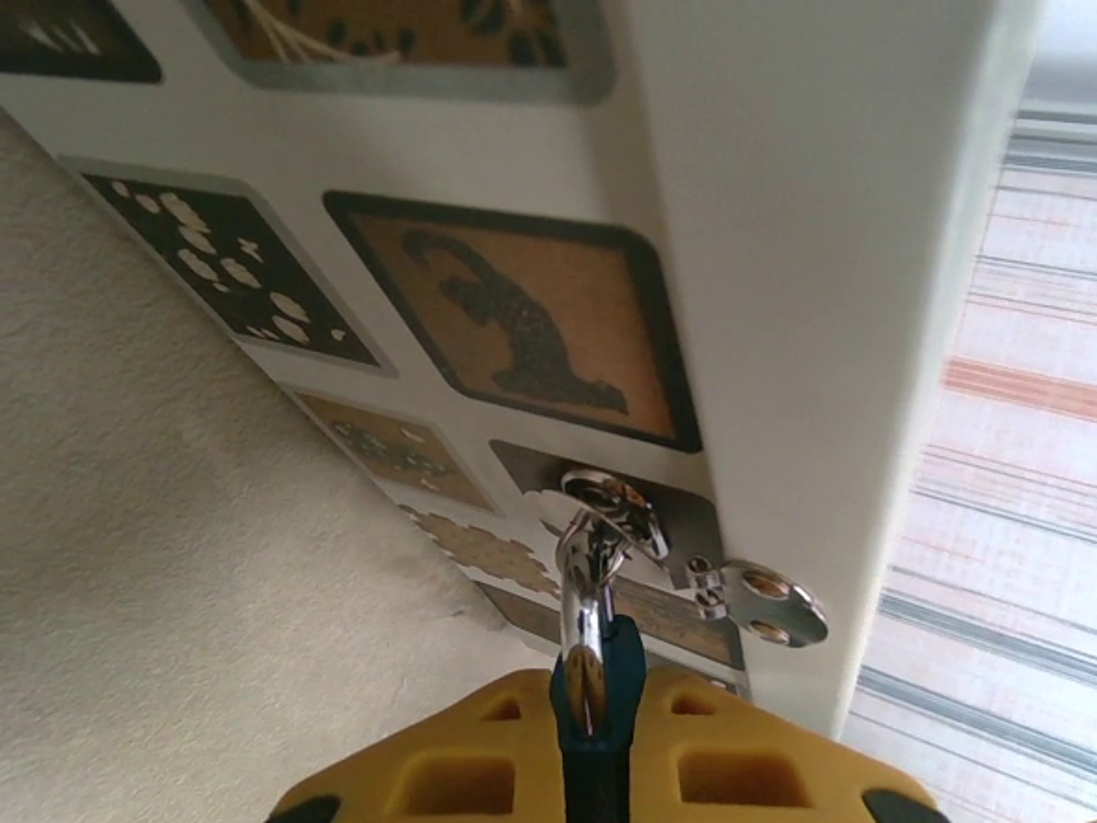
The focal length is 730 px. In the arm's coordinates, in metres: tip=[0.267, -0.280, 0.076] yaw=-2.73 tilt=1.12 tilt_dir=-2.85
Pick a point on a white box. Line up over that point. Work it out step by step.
White box: pixel (801, 224)
Going straight down, the gripper lands at: (261, 567)
Gap right in the image ≈ -0.013 m, after correcting for the viewing angle (in raw pixels, the point is right of the landing spot)
Gap up in the image ≈ 0.068 m
Image right, in the arm's axes = (cos(yaw), sin(yaw)) = (cos(-2.73), sin(-2.73)) = (-0.916, -0.400)
Image up, in the arm's axes = (-sin(yaw), cos(yaw)) = (0.400, -0.916)
Move = gap right × image right + gap up × image up = -0.013 × (-0.916, -0.400) + 0.068 × (0.400, -0.916) = (0.039, -0.057) m
Target = tip + move = (0.267, -0.280) + (0.039, -0.057) = (0.306, -0.337) m
Length of the move = √(0.039² + (-0.057)²) = 0.069 m
Lined up before the move (within 0.02 m)? 0.069 ≥ 0.02, so no
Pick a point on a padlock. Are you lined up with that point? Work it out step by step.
Padlock: pixel (585, 600)
Going straight down, the gripper lands at: (261, 567)
Gap right in the image ≈ -0.002 m
Gap up in the image ≈ 0.022 m, after correcting for the viewing angle (in raw pixels, the point is below the landing spot)
Image right, in the arm's axes = (cos(yaw), sin(yaw)) = (cos(-2.73), sin(-2.73)) = (-0.916, -0.400)
Image up, in the arm's axes = (-sin(yaw), cos(yaw)) = (0.400, -0.916)
Move = gap right × image right + gap up × image up = -0.002 × (-0.916, -0.400) + 0.022 × (0.400, -0.916) = (0.011, -0.019) m
Target = tip + move = (0.267, -0.280) + (0.011, -0.019) = (0.278, -0.299) m
Length of the move = √(0.011² + (-0.019)²) = 0.022 m
Lined up (within 0.02 m)? 0.022 ≥ 0.02, so no
